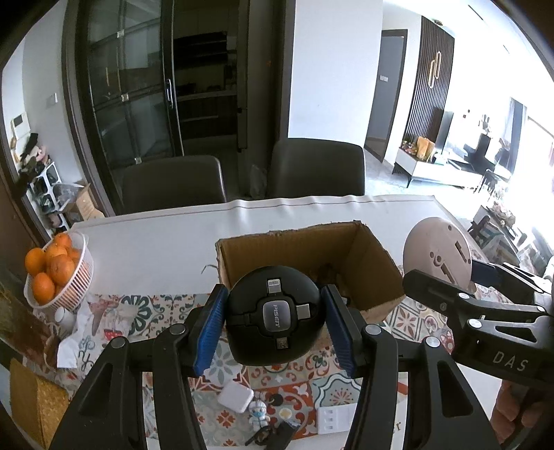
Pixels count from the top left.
If you measured from the camera, how much farther would the spot at pixel <162, 149> be than the spot at pixel <284, 236>? Give it in centimetres. No need to be exact.
The spot at pixel <162, 149> sits 98 cm further back.
Of the two, the spot at pixel <358, 160> and the spot at pixel <387, 288>, which is closest to the camera?
the spot at pixel <387, 288>
How far is the spot at pixel <362, 194> from where the picture was taken? Give it in centimetres. No need to be exact.
It's about 82 cm away.
What's the depth of the spot at pixel <127, 145> in this frame? Give it in centimetres. No need to be exact.
About 120 cm.
How much distance separates the camera from the spot at pixel <100, 205>? Give it in centimetres. No need to be exact.
The spot at pixel <100, 205> sits about 133 cm away.
how far the spot at pixel <387, 288> from the spot at pixel <100, 205>
Give it in centimetres. No need to be exact.
They're about 196 cm apart.
